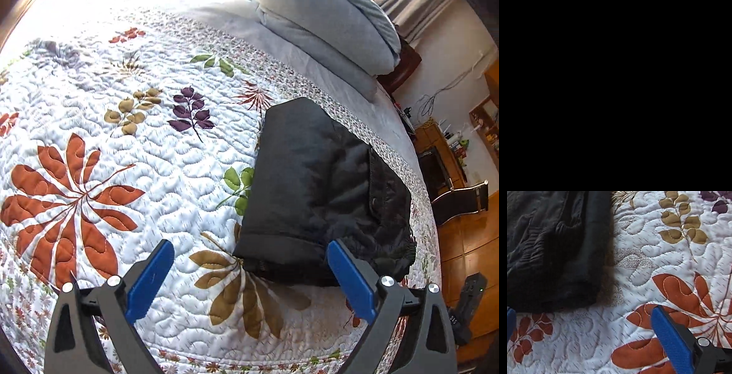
Could you check if the pants @ (528, 242) is closer to the camera than 0.08 metres? -> nope
Say how far the quilt @ (679, 264) is from the pants @ (528, 242). -> 0.159 metres
Say which is more distant from the camera: the quilt @ (679, 264) or the surface at (657, 309). -> My answer is the quilt @ (679, 264).
Camera distance of the surface at (595, 307)? -> Looks like 0.182 metres.
Find the depth of the surface at (595, 319). -> Roughly 0.177 metres.
How far from the surface at (657, 309) is the surface at (642, 329)? -> Somewhere around 0.047 metres.
distance camera the surface at (701, 279) -> About 0.164 metres.
